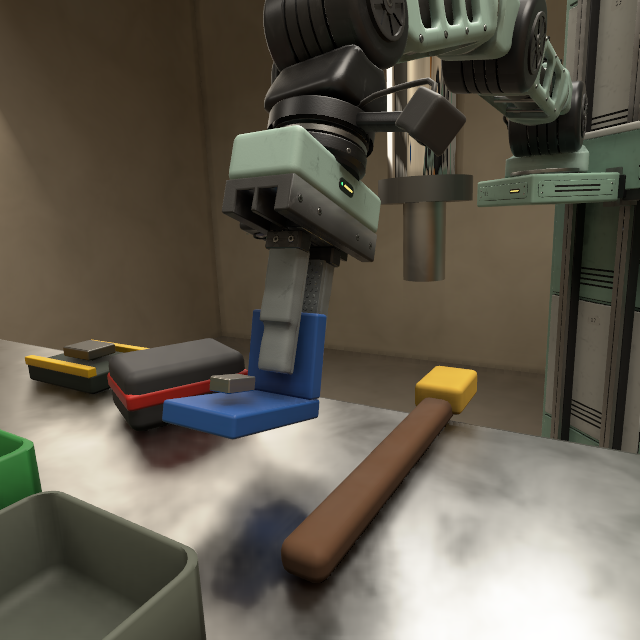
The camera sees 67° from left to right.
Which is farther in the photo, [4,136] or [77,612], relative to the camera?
[4,136]

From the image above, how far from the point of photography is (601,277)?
3.239ft

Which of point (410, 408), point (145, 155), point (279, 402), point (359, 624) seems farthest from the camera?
point (145, 155)

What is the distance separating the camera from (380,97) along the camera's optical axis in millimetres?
309

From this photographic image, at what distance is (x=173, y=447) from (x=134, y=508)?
2.67 inches

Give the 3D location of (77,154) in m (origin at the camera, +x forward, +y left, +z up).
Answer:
(3.015, 1.515, 1.034)

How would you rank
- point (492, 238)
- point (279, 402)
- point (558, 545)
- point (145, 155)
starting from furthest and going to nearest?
1. point (145, 155)
2. point (492, 238)
3. point (279, 402)
4. point (558, 545)

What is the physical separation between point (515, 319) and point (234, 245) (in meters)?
2.255

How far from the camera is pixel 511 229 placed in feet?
9.455

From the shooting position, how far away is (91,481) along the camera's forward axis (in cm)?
27.9

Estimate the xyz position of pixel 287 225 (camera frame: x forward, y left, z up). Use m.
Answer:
(0.282, 0.019, 0.055)

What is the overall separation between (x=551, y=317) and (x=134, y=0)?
139.40 inches

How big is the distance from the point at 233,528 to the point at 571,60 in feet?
3.809

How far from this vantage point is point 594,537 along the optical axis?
21.4 cm

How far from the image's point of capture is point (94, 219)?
10.321 feet

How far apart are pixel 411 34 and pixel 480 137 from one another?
111.18 inches

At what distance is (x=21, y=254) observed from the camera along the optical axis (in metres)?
2.772

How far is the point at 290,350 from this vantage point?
0.283 m

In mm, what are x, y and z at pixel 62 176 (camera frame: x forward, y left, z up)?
(2944, 1571, 875)

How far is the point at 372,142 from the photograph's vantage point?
321mm

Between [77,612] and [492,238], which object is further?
[492,238]

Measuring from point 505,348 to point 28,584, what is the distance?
3124 mm

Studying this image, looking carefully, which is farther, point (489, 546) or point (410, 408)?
point (410, 408)
